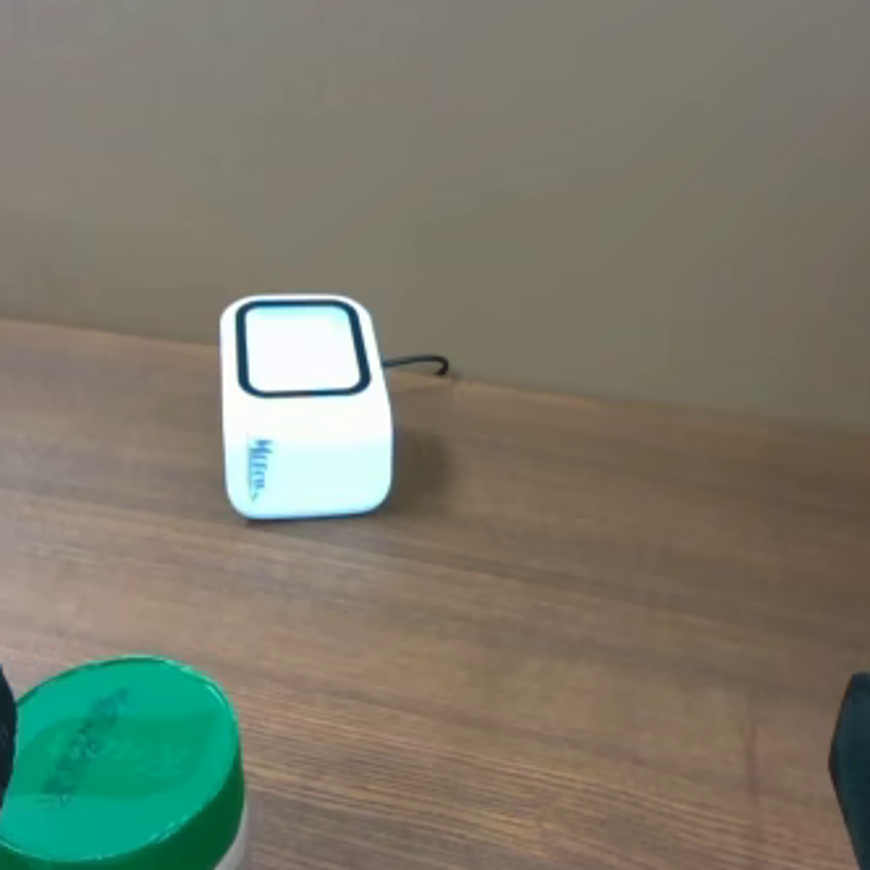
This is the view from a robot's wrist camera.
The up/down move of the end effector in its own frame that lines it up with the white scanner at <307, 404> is 4.6 inches down.
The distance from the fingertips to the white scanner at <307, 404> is 14.2 inches.
